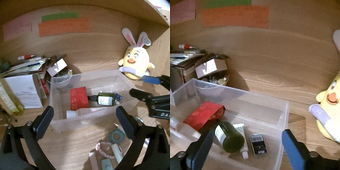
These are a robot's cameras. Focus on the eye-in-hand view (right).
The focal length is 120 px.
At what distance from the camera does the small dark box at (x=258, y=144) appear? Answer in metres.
around 0.224 metres
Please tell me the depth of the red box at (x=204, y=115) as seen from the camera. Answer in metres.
around 0.249 metres
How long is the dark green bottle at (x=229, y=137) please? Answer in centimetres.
around 6.1 centimetres
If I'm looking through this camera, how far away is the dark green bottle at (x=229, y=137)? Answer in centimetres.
around 18.7 centimetres
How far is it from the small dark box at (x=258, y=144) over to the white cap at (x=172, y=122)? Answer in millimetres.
around 182 millimetres
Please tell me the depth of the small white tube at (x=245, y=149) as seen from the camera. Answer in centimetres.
around 20.4 centimetres
